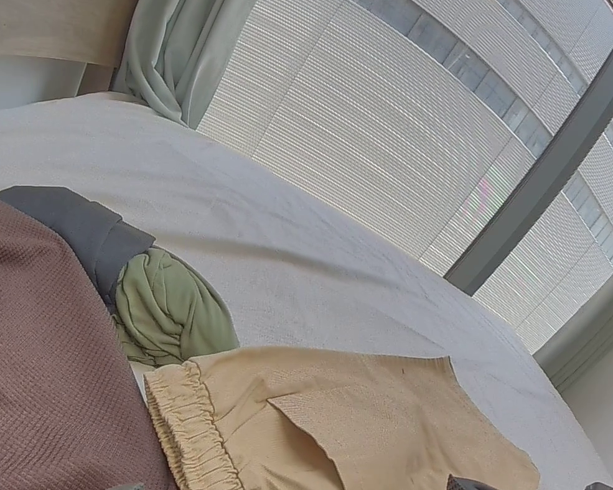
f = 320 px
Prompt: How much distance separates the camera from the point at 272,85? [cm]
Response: Estimated at 113.6 cm.

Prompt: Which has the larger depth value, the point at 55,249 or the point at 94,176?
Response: My answer is the point at 94,176.

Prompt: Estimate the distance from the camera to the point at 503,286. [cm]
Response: Roughly 147.3 cm.

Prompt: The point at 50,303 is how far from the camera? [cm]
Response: 16.0 cm.

